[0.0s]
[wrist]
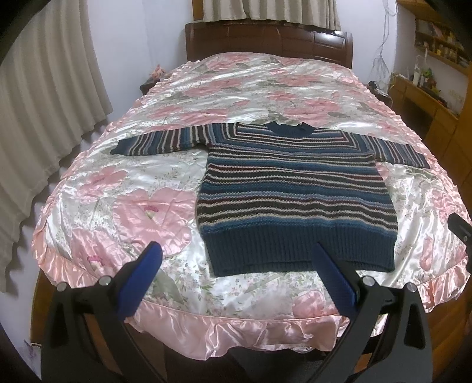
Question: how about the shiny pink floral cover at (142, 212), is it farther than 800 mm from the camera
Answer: no

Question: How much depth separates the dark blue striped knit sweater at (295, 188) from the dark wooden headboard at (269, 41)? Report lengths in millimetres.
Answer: 896

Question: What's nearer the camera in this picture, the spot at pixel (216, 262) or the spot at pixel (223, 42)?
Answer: spot at pixel (216, 262)

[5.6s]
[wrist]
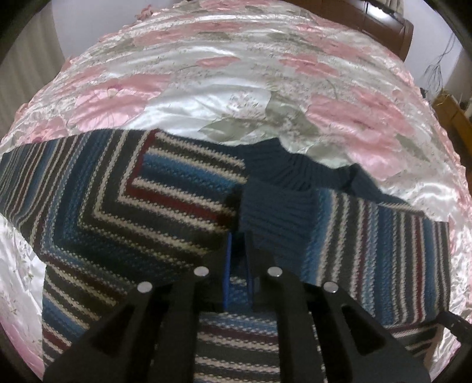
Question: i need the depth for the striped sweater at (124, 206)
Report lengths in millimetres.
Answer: 149

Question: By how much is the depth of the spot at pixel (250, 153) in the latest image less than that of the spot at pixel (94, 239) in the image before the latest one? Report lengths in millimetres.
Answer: 114

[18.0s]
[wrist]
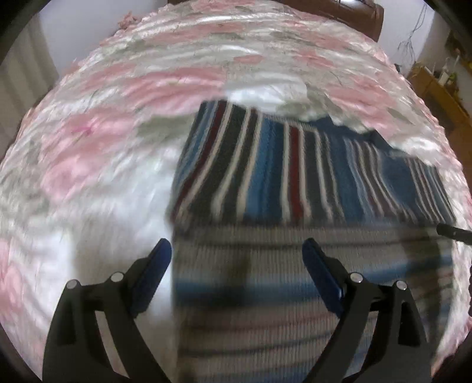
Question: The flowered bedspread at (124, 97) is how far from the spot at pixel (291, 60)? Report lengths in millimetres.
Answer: 438

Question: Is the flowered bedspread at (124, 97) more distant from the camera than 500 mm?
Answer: no

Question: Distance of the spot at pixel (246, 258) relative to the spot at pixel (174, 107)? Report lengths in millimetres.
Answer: 235

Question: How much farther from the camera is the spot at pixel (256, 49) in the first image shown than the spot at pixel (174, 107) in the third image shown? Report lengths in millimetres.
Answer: 1123

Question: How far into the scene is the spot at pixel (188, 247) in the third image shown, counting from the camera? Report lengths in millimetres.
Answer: 151

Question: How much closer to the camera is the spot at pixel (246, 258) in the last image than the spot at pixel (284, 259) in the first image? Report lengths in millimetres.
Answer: 148

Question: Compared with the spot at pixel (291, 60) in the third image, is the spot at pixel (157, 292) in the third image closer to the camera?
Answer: yes

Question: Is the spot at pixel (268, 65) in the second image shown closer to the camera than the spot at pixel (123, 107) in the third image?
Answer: no

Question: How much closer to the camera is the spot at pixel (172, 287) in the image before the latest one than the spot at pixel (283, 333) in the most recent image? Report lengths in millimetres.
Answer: 52

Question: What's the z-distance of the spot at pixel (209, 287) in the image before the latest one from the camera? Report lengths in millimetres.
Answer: 73

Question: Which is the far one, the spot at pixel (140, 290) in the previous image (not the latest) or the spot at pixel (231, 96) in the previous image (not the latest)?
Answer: spot at pixel (231, 96) in the previous image (not the latest)

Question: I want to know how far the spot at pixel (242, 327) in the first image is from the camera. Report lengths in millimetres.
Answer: 248

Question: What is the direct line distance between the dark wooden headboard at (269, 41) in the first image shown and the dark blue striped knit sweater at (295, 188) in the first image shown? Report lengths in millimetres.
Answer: 1758

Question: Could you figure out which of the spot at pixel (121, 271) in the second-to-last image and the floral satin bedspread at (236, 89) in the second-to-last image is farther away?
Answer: floral satin bedspread at (236, 89) in the second-to-last image

